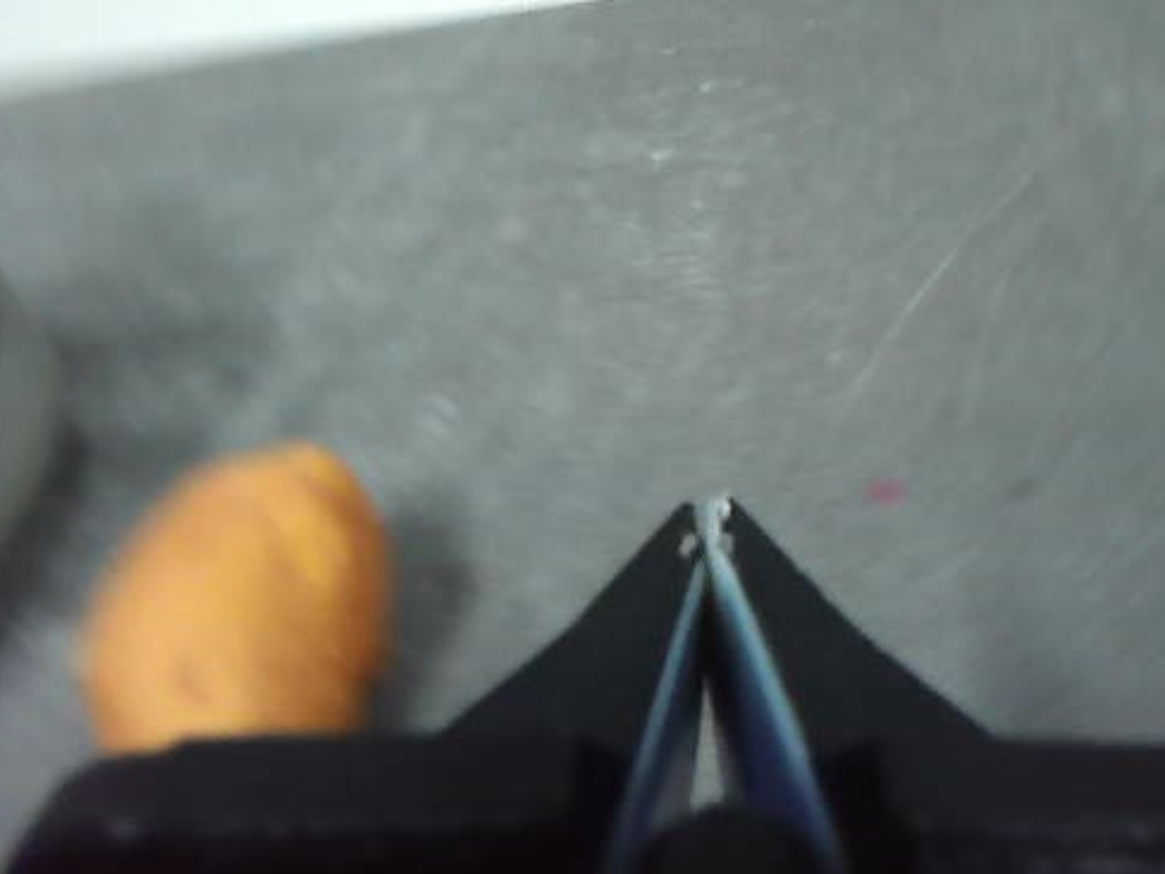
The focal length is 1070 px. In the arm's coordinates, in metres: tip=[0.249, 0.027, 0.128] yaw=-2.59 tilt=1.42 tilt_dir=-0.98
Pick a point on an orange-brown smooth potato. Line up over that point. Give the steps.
Orange-brown smooth potato: at (237, 622)
Going straight down, the gripper lands: below the picture
Error right in the picture ≈ -0.121 m
Error up in the picture ≈ 0.072 m
Picture right, in the arm's axes = (cos(yaw), sin(yaw)) = (cos(-2.59), sin(-2.59)) = (-0.852, -0.524)
Picture up, in the arm's axes = (-sin(yaw), cos(yaw)) = (0.524, -0.852)
Move = error right × picture right + error up × picture up = -0.121 × (-0.852, -0.524) + 0.072 × (0.524, -0.852) = (0.141, 0.002) m
New position = tip + move = (0.249, 0.027) + (0.141, 0.002) = (0.390, 0.029) m
Length of the move = √(0.141² + 0.002²) = 0.141 m
Lined up before moving (within 0.02 m)? 0.141 ≥ 0.02, so no
